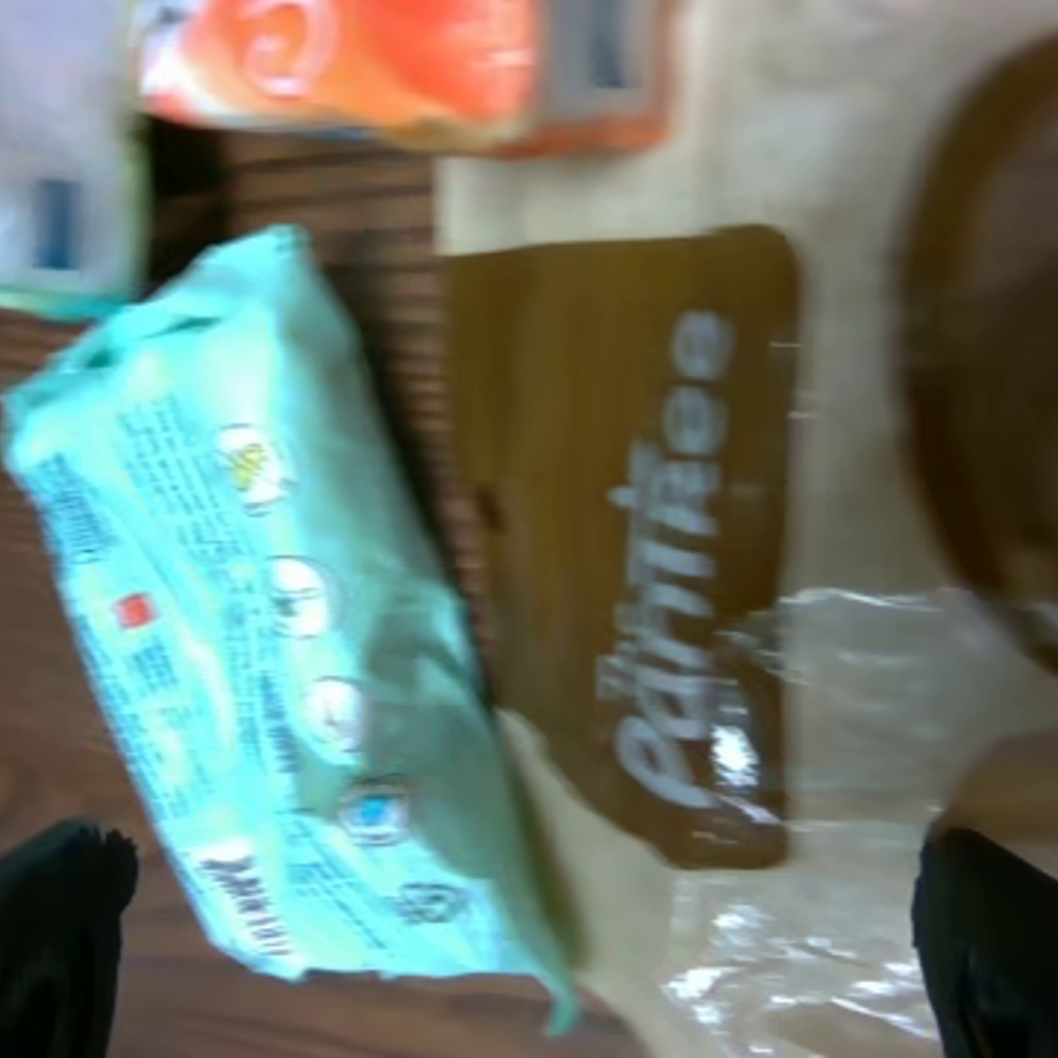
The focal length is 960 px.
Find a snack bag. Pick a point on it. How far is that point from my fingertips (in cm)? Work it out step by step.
Where the fingertips would meet: pixel (539, 874), depth ≈ 9.5 cm
Snack bag: pixel (265, 612), depth ≈ 14.3 cm
Forward = object depth − fingertip depth = 14.3 − 9.5 = 4.8 cm
Right of the fingertips ≈ -4.1 cm
Down from the fingertips ≈ -2.2 cm
Distance = √(forward² + right² + down²) = √(4.8² + (-4.1)² + (-2.2)²) = 6.7 cm
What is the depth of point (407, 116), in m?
0.093
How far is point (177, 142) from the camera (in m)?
0.158
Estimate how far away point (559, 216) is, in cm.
11.1
